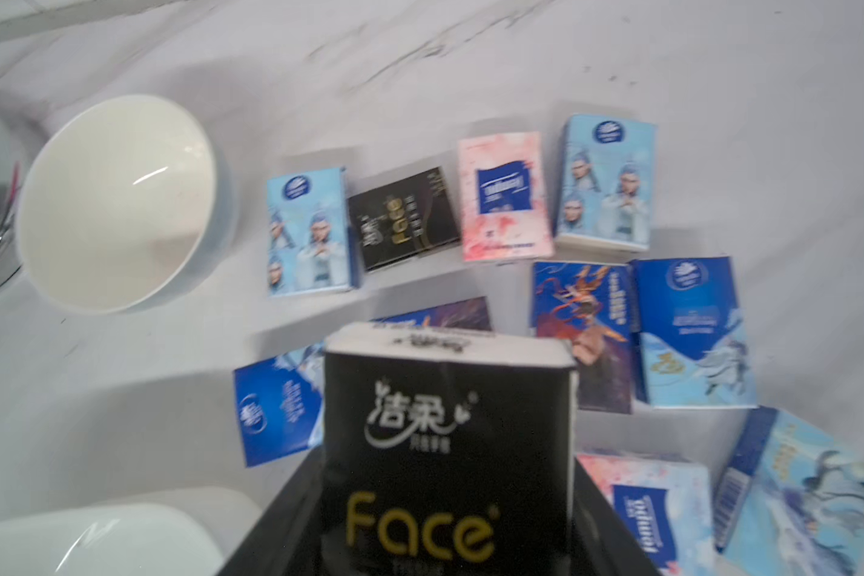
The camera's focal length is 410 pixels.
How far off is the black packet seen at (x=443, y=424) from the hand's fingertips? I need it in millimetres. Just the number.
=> 33
